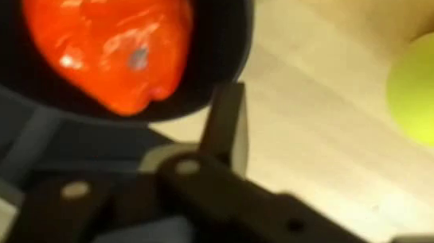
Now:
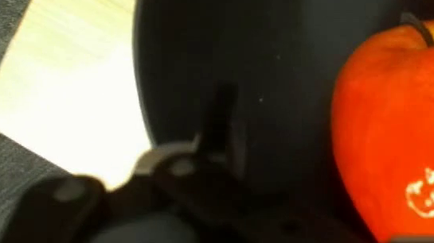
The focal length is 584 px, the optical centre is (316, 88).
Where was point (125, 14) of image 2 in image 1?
out of view
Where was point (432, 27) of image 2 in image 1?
out of view
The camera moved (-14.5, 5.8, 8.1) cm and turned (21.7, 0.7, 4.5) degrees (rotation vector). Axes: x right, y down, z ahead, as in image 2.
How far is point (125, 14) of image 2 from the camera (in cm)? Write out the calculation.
Match in image 1: out of view, so can't triangulate
Depth ≈ 22.6 cm
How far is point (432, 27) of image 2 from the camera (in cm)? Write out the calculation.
Match in image 1: out of view, so can't triangulate
Depth ≈ 18.2 cm
